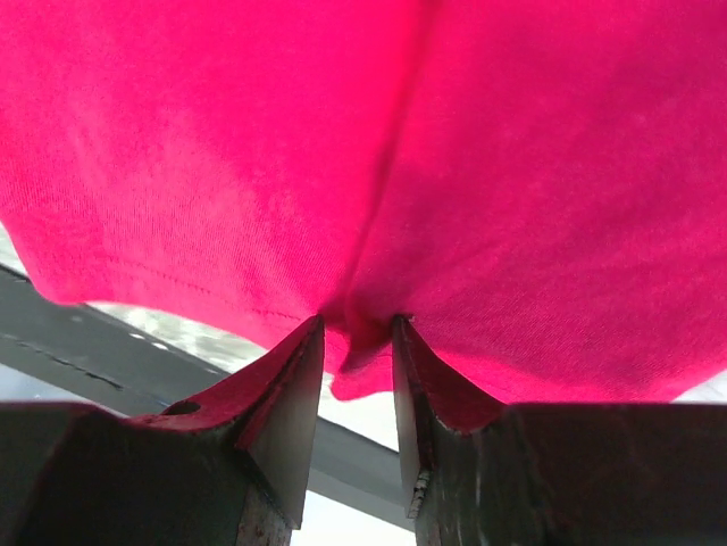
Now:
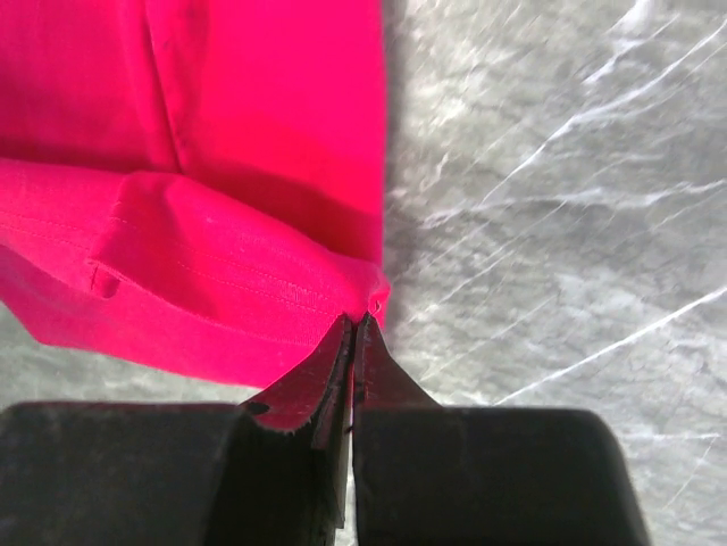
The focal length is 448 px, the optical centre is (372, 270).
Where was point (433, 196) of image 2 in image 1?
out of view
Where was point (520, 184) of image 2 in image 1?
out of view
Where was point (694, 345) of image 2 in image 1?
out of view
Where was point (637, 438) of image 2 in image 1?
out of view
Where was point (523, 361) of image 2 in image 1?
out of view
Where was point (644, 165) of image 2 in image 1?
out of view
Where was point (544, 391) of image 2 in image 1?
out of view
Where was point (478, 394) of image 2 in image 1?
out of view
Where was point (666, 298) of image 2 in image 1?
out of view
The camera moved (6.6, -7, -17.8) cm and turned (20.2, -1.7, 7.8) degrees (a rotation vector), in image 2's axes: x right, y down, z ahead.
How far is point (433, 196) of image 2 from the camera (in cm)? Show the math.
Same point in image 1: out of view, so can't triangulate
Depth by eye ≈ 20.4 cm
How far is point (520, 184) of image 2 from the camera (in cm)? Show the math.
Same point in image 1: out of view, so can't triangulate
Depth by eye ≈ 19.5 cm
